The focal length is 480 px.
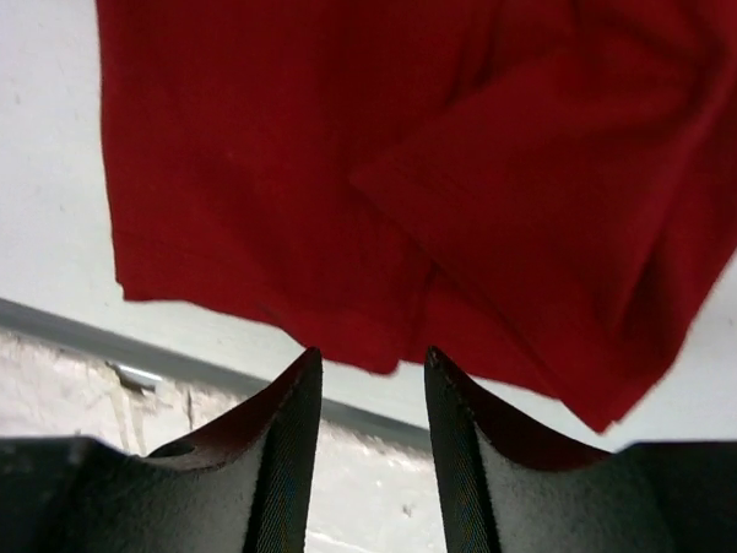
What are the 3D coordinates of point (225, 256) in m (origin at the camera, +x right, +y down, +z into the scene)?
(-0.056, -0.008, 0.190)

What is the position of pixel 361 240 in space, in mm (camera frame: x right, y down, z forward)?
(-3, -13, 183)

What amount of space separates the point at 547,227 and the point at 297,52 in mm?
97

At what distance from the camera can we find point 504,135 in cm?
14.6

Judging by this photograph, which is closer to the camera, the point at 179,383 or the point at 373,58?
the point at 373,58

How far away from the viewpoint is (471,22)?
13.9 cm

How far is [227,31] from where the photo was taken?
15.4cm

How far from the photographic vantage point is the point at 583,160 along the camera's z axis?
0.14m

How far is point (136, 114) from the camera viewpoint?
0.569ft

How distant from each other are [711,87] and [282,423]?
14.0 centimetres

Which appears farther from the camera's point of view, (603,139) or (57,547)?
(603,139)

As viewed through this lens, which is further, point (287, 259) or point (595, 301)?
point (287, 259)

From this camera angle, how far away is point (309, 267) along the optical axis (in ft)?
0.62

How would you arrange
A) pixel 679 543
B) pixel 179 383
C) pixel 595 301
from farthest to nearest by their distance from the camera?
pixel 179 383
pixel 595 301
pixel 679 543

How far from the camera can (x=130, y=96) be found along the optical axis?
6.73 inches

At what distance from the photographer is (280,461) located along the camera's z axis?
0.08 m

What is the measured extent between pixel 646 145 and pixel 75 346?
26.5 cm

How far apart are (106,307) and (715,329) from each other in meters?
0.26

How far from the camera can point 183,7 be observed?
0.15 meters

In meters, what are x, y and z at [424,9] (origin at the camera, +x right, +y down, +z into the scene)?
(0.016, -0.077, 0.140)

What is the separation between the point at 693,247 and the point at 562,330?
5.0 cm

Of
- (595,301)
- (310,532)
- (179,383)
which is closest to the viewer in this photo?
(595,301)

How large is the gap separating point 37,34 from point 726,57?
21.8cm
